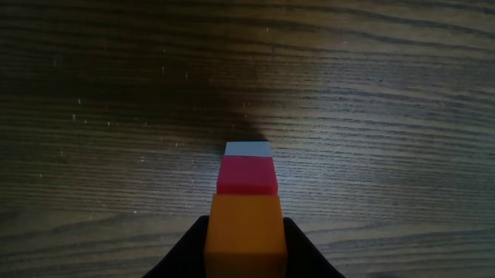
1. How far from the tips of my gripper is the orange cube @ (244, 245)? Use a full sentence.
Distance from the claw tips to the orange cube @ (244, 245) is estimated at 18mm.
